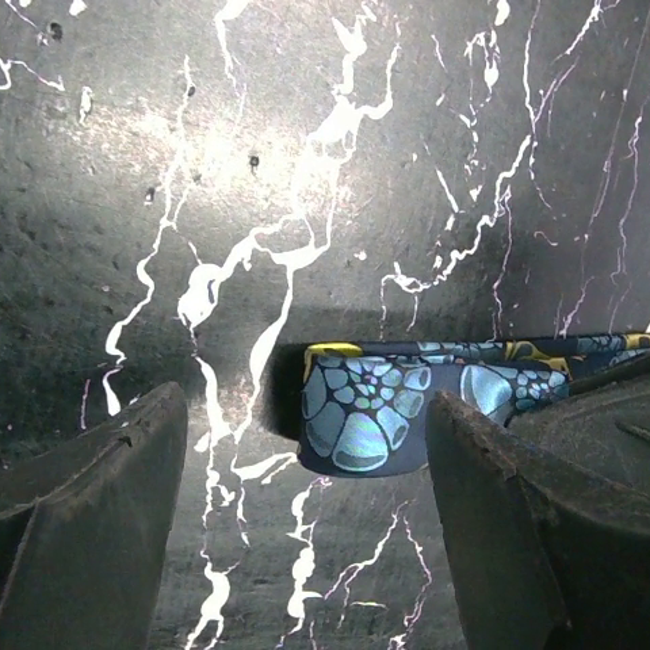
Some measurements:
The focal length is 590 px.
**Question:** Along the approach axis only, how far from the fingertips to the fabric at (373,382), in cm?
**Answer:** 1.8

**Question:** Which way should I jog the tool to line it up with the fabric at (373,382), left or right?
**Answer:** right

